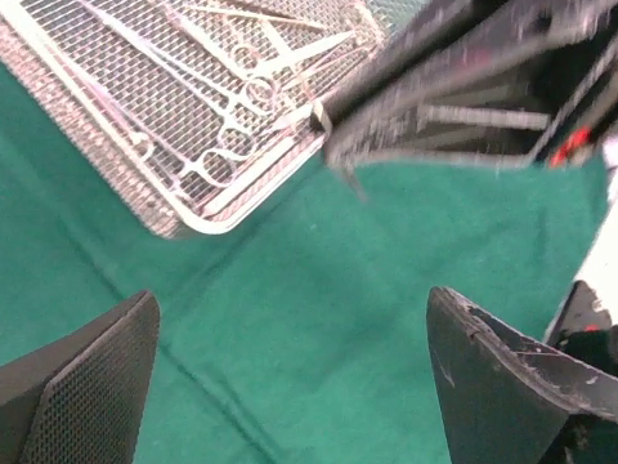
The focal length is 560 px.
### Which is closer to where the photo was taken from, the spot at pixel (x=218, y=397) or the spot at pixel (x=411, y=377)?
spot at pixel (x=218, y=397)

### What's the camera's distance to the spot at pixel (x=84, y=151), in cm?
35.6

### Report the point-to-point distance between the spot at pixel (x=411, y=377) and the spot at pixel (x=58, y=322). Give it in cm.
28.7

